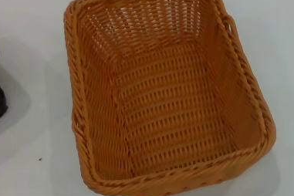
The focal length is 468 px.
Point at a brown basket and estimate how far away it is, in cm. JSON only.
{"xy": [164, 86], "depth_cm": 60.0}
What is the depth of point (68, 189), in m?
0.540
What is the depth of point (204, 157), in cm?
54.1
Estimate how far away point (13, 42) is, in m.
0.671
